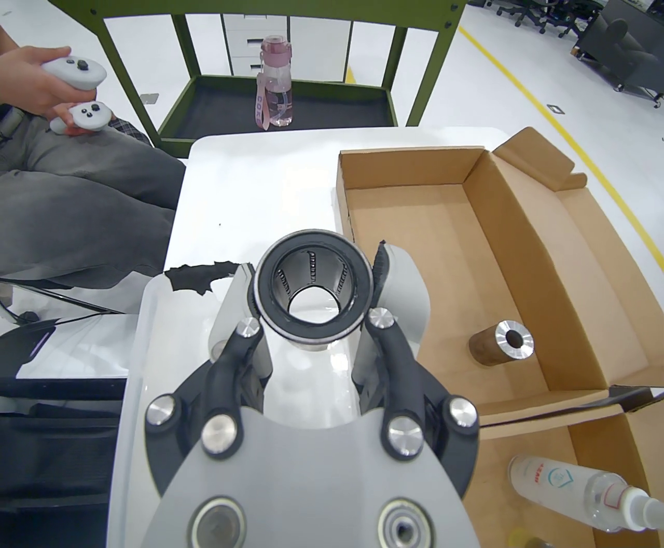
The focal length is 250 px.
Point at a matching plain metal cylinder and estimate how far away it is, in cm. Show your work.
Pixel: (506, 341)
Endpoints: (469, 349), (531, 335)
Size in pixels = √((531 − 469)² + (349 − 335)²) = 64 px
Real size ≈ 6.1 cm
Distance = focal length × real size / size in pixels = 250 × 6.1 / 64 = 23.8 cm
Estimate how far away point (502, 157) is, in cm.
34.3
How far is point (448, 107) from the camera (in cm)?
157.4
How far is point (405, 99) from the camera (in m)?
1.59
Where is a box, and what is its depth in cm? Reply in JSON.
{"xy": [503, 233], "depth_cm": 31.5}
